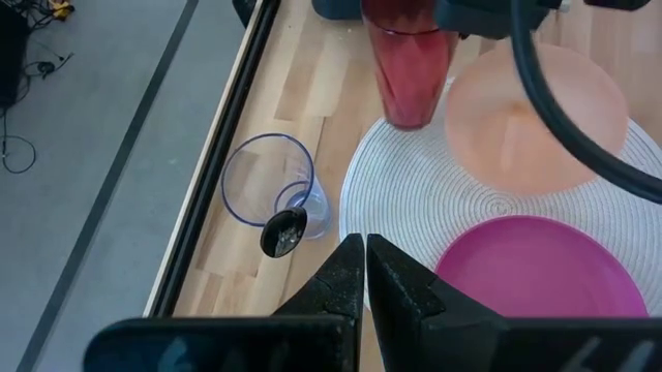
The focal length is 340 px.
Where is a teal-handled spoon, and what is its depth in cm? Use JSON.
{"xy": [283, 231], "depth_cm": 25.0}
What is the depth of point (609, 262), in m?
0.331
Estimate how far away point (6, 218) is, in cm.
163.4
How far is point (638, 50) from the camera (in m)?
0.416
